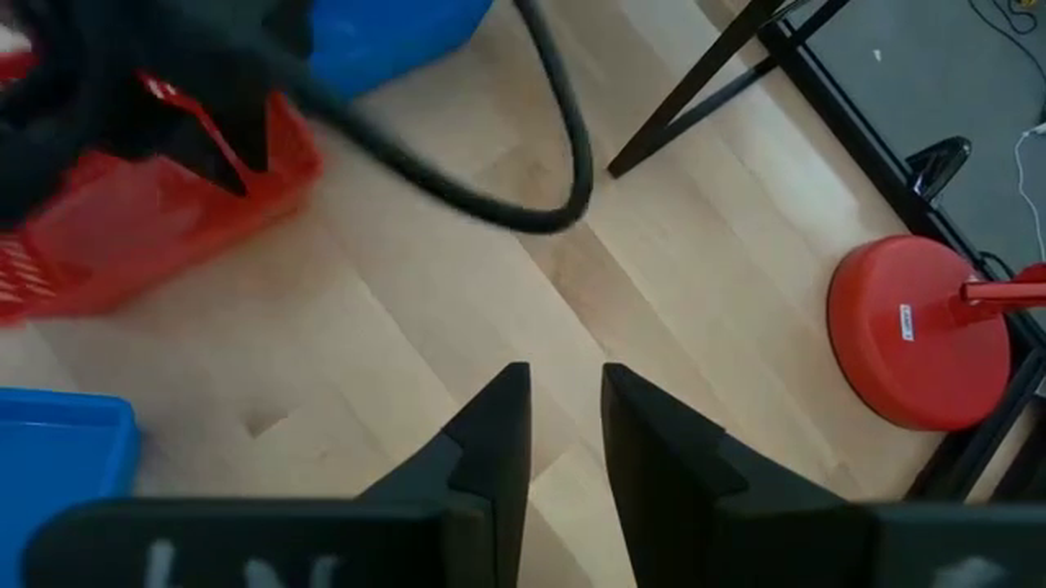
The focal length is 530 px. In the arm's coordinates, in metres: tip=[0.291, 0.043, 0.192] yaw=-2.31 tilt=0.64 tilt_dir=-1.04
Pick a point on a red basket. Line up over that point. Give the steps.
Red basket: pixel (139, 219)
Where the gripper would land: (461, 413)
Error right in the image: about -0.179 m
Error up in the image: about 0.100 m
Image right, in the arm's axes = (cos(yaw), sin(yaw)) = (cos(-2.31), sin(-2.31)) = (-0.674, -0.739)
Image up, in the arm's axes = (-sin(yaw), cos(yaw)) = (0.739, -0.674)
Move = error right * image right + error up * image up = -0.179 * (-0.674, -0.739) + 0.100 * (0.739, -0.674) = (0.195, 0.065) m
New position = tip + move = (0.291, 0.043) + (0.195, 0.065) = (0.486, 0.108) m
Length of the move = sqrt(0.195^2 + 0.065^2) = 0.206 m
Lined up before moving (within 0.02 m)? 0.206 >= 0.02, so no
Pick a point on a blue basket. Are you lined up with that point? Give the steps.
Blue basket: pixel (67, 432)
Where the gripper would land: (461, 413)
Error right in the image: about -0.193 m
Error up in the image: about -0.011 m
Image right, in the arm's axes = (cos(yaw), sin(yaw)) = (cos(-2.31), sin(-2.31)) = (-0.674, -0.739)
Image up, in the arm's axes = (-sin(yaw), cos(yaw)) = (0.739, -0.674)
Move = error right * image right + error up * image up = -0.193 * (-0.674, -0.739) + (-0.011) * (0.739, -0.674) = (0.122, 0.150) m
New position = tip + move = (0.291, 0.043) + (0.122, 0.150) = (0.413, 0.193) m
Length of the move = sqrt(0.122^2 + 0.150^2) = 0.193 m
Lined up (within 0.02 m)? 0.193 >= 0.02, so no
